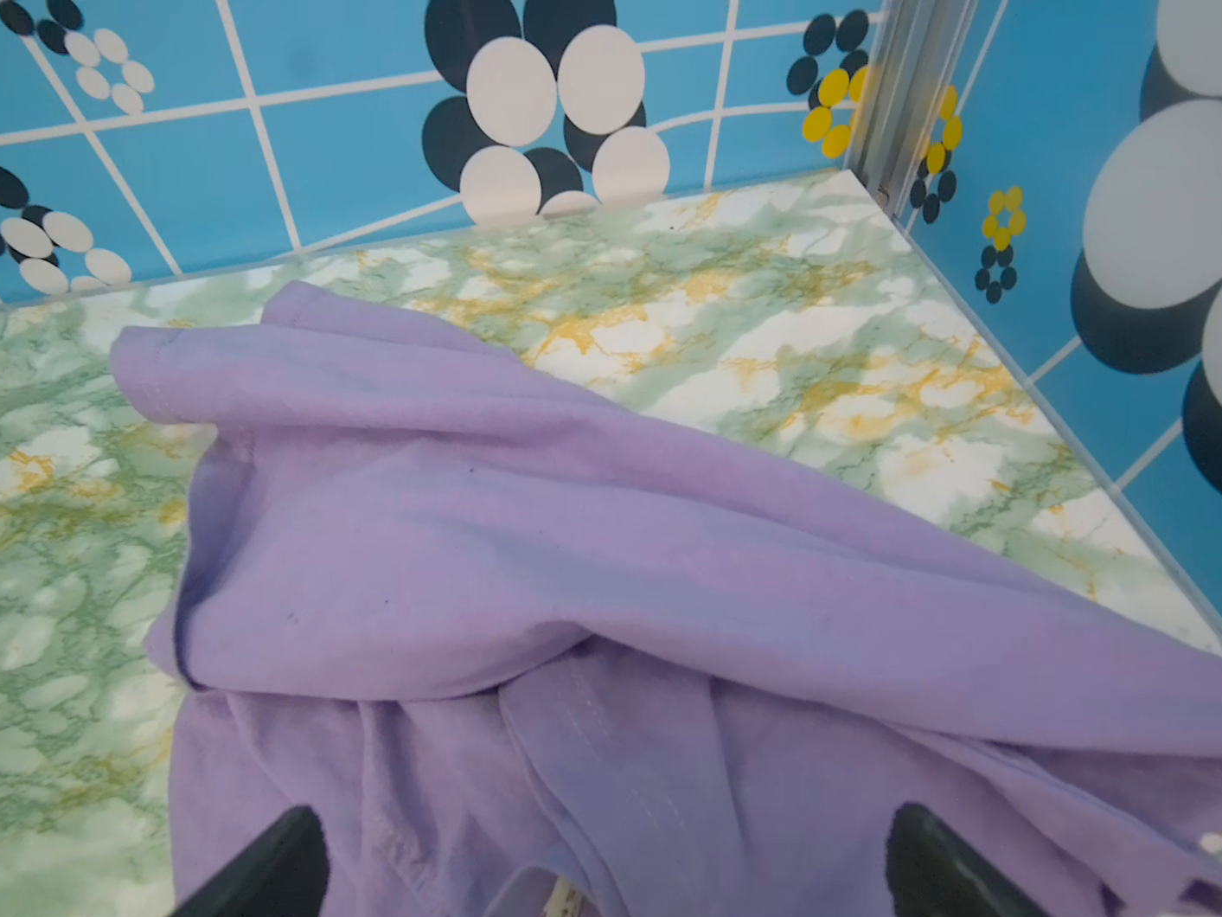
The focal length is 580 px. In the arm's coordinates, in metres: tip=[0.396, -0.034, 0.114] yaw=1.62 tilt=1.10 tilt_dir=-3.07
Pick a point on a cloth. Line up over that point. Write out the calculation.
Cloth: pixel (536, 629)
Where the gripper would land: (605, 871)
Gap right in the image: about -0.017 m
Gap up in the image: about 0.052 m
Image right, in the arm's axes = (cos(yaw), sin(yaw)) = (cos(1.62), sin(1.62)) = (-0.049, 0.999)
Image up, in the arm's axes = (-sin(yaw), cos(yaw)) = (-0.999, -0.049)
Move = gap right * image right + gap up * image up = -0.017 * (-0.049, 0.999) + 0.052 * (-0.999, -0.049) = (-0.051, -0.020) m
New position = tip + move = (0.396, -0.034) + (-0.051, -0.020) = (0.345, -0.054) m
Length of the move = sqrt((-0.051)^2 + (-0.020)^2) = 0.055 m
Already lined up (within 0.02 m)? 0.055 >= 0.02, so no
